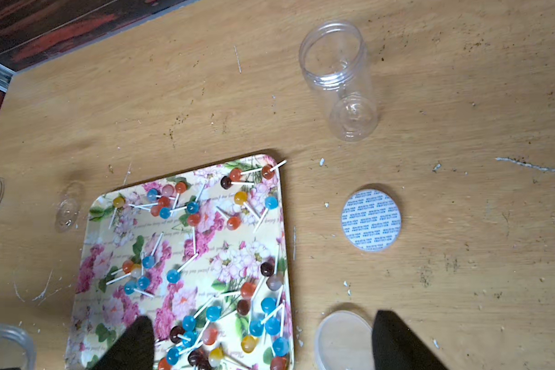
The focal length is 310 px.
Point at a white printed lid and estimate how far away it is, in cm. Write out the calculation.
Position in the image: (371, 219)
Endpoints: (341, 220), (401, 220)
Apparent size = 401 - 341 = 60 px
Actual size ~ 5.3 cm
Depth = focal length * actual size / apparent size = 310 * 5.3 / 60 = 27.4 cm
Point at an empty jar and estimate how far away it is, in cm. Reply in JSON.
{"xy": [337, 75], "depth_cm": 23.1}
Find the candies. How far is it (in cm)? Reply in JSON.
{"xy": [213, 313], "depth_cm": 31.5}
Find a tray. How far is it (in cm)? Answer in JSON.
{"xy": [227, 264], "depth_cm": 33.7}
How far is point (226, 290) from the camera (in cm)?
32.7
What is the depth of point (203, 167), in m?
0.40
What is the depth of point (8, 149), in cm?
62.9
